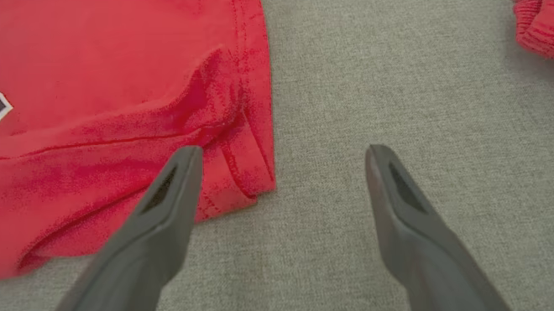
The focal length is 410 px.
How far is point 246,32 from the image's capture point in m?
0.224

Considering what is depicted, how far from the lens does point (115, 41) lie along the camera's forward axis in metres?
0.244

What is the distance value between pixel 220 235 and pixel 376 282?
63 millimetres

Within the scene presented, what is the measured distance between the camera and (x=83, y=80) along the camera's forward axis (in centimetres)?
22.6

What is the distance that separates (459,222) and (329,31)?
0.128m

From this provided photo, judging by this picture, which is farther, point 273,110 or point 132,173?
point 273,110

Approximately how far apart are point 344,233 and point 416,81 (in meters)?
0.089

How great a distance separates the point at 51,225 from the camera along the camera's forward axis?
0.164 metres

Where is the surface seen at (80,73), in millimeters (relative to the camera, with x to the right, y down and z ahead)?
(-109, -46, 230)

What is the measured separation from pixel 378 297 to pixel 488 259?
0.147ft

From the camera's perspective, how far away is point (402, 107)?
196mm

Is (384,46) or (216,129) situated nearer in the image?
(216,129)

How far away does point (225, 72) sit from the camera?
0.174m

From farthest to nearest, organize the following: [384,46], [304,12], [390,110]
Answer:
[304,12] → [384,46] → [390,110]

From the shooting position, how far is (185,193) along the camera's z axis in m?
0.094

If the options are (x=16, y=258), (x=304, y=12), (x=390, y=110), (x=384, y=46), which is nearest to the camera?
(x=16, y=258)

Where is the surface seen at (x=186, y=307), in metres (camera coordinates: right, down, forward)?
(-0.033, 0.056, 0.160)

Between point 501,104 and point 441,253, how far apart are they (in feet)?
0.482

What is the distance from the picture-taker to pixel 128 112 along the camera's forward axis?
168mm

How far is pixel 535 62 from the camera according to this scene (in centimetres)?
20.5

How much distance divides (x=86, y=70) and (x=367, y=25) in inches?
6.35

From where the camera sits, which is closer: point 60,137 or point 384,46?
point 60,137

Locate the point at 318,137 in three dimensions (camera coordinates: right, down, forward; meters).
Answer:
(0.019, -0.008, 0.192)
